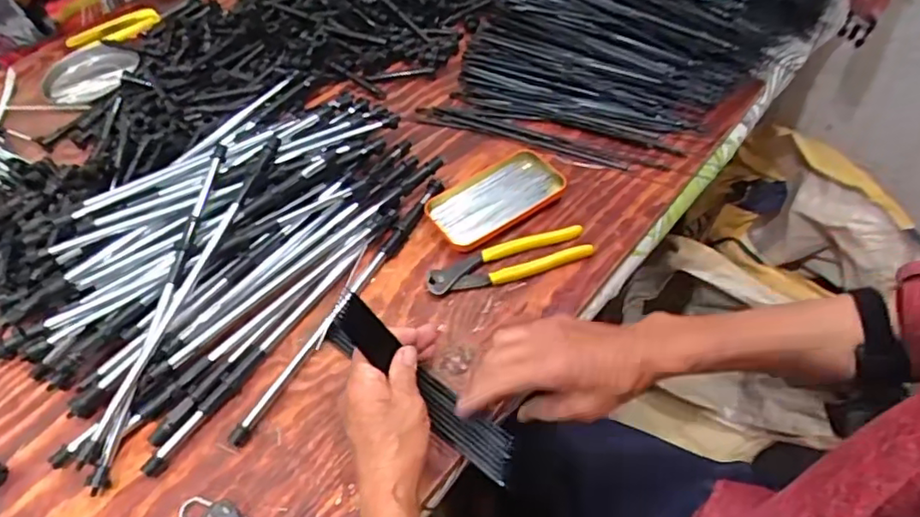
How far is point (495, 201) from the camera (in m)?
0.652
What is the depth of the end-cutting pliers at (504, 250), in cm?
60.4
